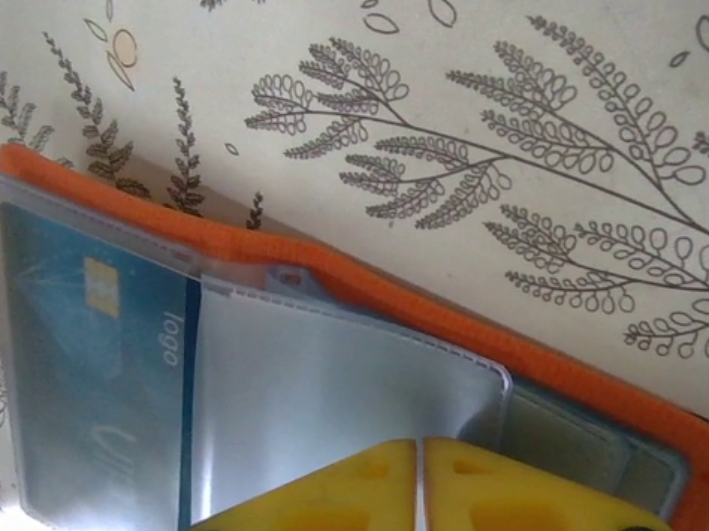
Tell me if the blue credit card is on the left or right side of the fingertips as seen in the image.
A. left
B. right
A
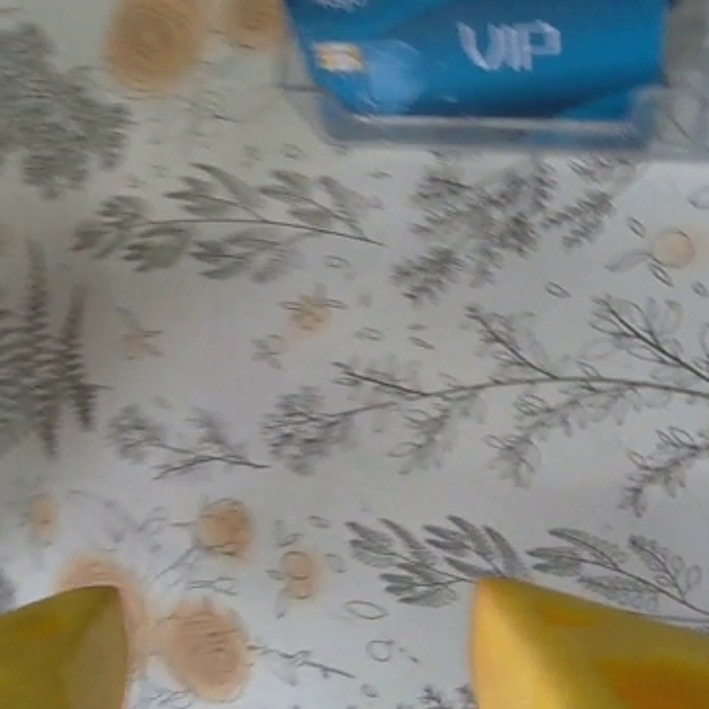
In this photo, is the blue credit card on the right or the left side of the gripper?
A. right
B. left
A
